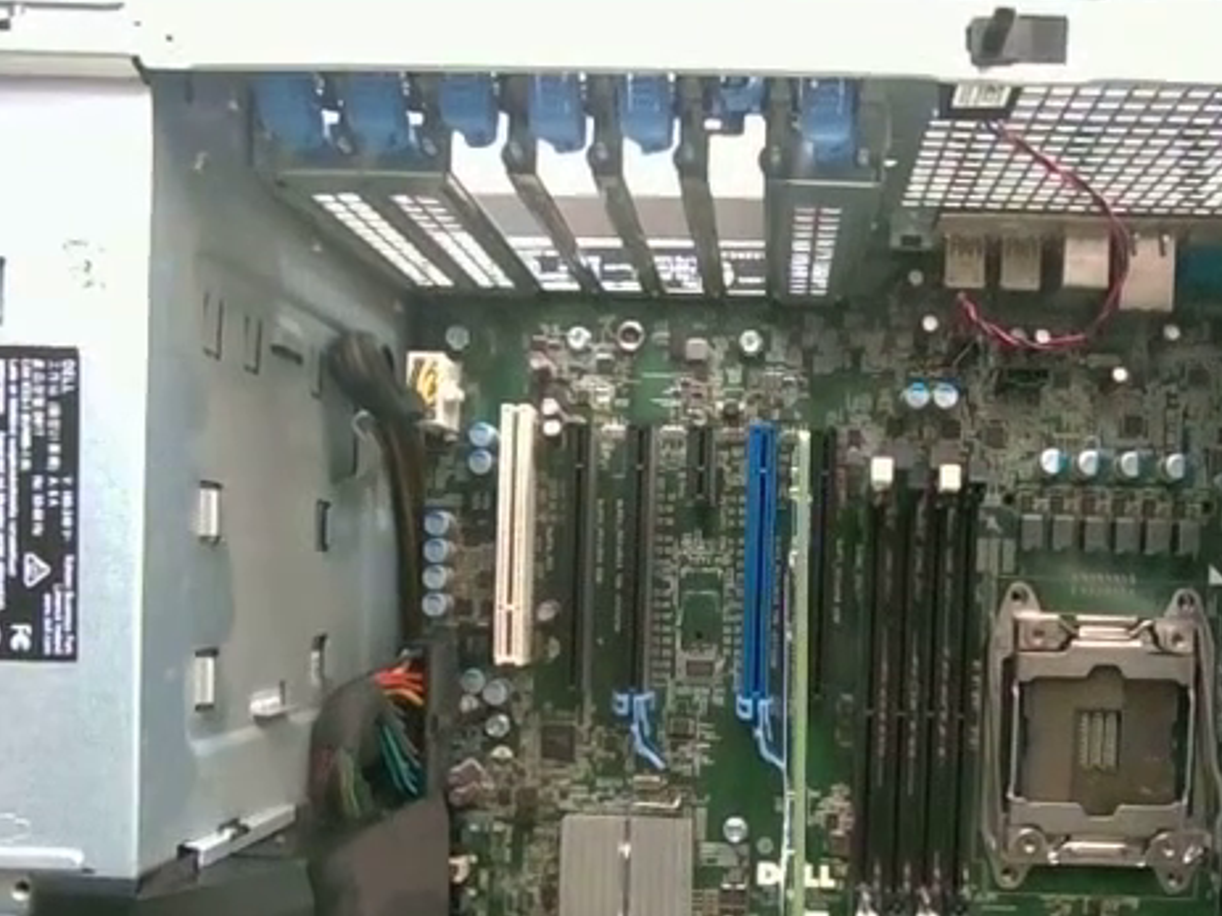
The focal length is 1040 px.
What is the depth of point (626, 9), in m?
0.20
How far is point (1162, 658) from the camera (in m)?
0.34
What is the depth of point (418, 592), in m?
0.35
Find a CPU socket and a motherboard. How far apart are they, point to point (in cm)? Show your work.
CPU socket: at (1093, 692), depth: about 34.7 cm
Motherboard: at (911, 658), depth: about 34.9 cm
Offset across the image: about 6.2 cm
Depth offset = 34.9 - 34.7 = 0.2 cm
Total distance = sqrt(offset across the image^2 + depth offset^2) = sqrt(6.2^2 + 0.2^2) = 6.2 cm
